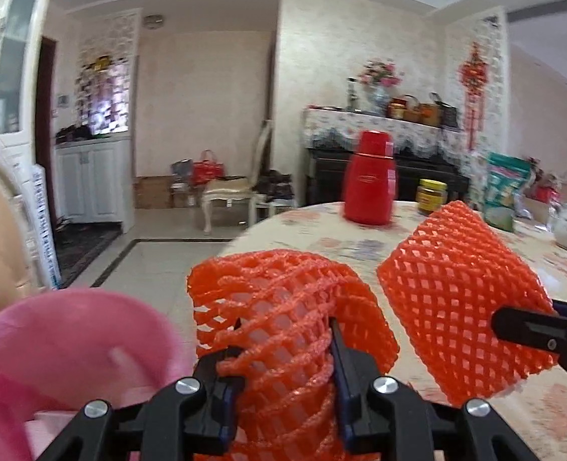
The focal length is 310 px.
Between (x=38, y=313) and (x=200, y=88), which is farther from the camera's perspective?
(x=200, y=88)

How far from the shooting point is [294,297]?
0.101 m

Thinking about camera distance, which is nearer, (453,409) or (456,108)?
(453,409)

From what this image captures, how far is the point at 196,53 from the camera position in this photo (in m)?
3.573

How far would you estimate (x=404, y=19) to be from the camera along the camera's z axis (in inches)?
99.73

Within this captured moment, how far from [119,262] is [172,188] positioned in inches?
70.29

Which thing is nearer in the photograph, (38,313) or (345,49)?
(38,313)

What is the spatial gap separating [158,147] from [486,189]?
3973mm

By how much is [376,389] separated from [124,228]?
334.5 cm

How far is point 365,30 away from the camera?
100.53 inches

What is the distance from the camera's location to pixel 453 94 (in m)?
2.635

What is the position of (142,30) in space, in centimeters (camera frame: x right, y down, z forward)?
(-171.2, -248.5, 293.5)

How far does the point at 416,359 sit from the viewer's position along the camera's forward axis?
0.913 ft

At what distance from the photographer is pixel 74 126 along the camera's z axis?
2.666 metres

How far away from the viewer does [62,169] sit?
2.599 metres

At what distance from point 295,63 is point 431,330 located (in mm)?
2942

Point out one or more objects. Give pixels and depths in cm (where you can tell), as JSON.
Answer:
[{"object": "pink bin", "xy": [53, 369], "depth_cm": 26.8}, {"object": "orange foam net", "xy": [289, 374]}]

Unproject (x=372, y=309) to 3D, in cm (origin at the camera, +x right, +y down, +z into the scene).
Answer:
(4.0, 3.5, 13.2)
